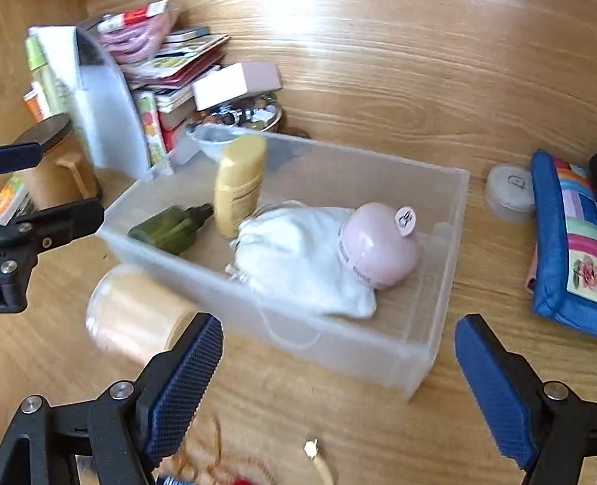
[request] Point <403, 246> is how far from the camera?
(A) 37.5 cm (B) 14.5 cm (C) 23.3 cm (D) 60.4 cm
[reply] C
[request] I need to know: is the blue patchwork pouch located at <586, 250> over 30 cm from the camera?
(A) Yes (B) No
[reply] B
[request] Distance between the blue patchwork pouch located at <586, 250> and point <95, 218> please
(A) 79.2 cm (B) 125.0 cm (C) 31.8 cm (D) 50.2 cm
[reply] C
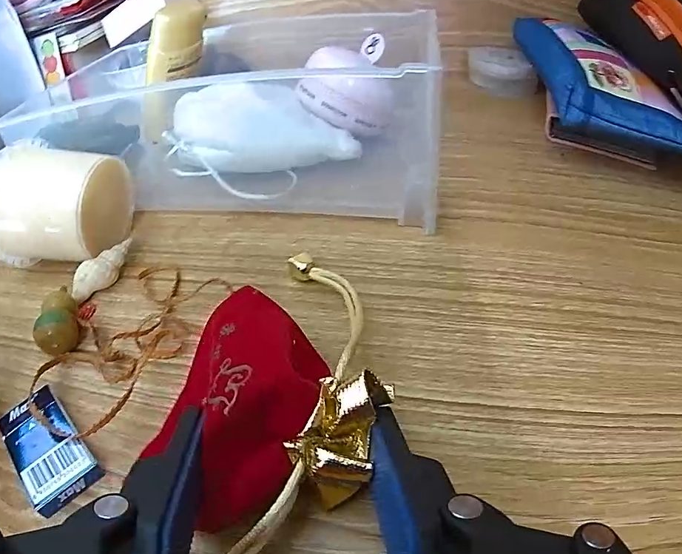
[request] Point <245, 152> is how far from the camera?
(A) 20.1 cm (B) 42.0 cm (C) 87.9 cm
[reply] A
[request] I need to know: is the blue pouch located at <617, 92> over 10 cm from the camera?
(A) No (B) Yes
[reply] B
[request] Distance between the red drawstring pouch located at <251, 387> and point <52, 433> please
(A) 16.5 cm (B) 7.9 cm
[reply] B
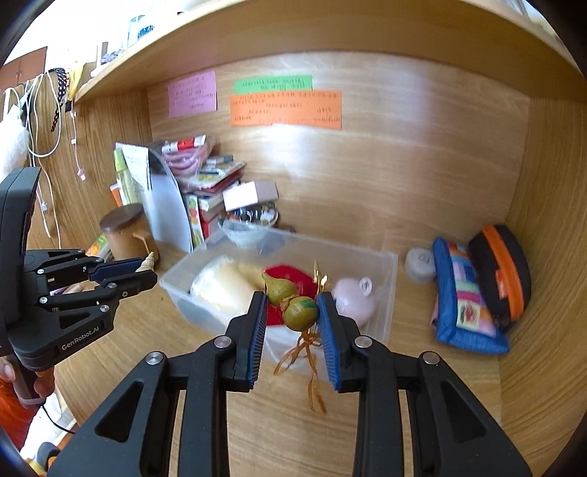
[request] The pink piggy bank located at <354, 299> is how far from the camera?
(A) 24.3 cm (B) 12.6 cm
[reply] A
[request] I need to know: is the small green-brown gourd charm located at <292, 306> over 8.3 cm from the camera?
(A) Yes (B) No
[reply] A
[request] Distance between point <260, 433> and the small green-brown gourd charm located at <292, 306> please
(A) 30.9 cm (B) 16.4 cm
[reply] B
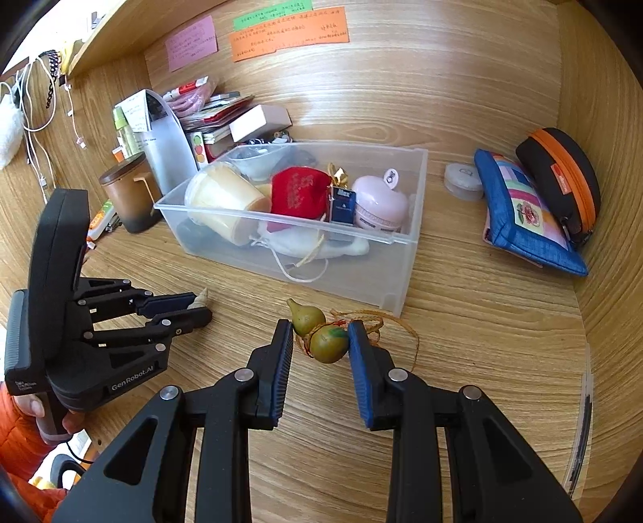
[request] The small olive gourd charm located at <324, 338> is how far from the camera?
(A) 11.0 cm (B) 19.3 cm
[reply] A
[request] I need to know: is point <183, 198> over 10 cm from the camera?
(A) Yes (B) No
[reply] A
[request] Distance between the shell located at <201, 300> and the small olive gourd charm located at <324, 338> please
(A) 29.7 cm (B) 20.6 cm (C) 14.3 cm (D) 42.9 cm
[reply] C
